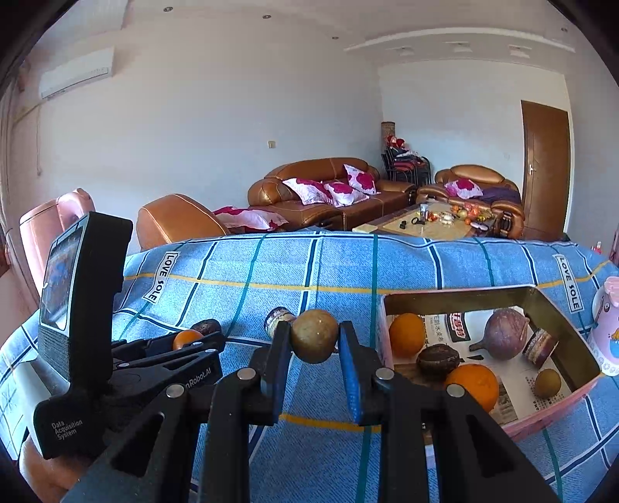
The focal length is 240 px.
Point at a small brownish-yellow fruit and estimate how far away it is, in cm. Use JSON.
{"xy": [314, 331], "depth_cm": 10.8}
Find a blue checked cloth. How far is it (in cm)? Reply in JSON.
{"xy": [314, 456], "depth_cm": 12.2}
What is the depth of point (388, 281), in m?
0.26
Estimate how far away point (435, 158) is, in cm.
331.9
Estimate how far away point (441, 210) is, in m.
1.73
